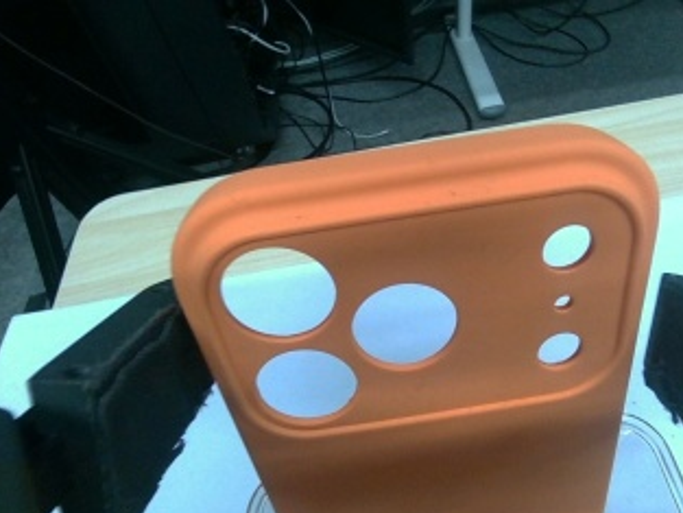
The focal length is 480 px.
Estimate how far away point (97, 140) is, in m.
1.031
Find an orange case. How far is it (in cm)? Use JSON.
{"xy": [470, 439], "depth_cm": 8.8}
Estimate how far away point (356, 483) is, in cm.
9.2
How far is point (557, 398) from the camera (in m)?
0.084
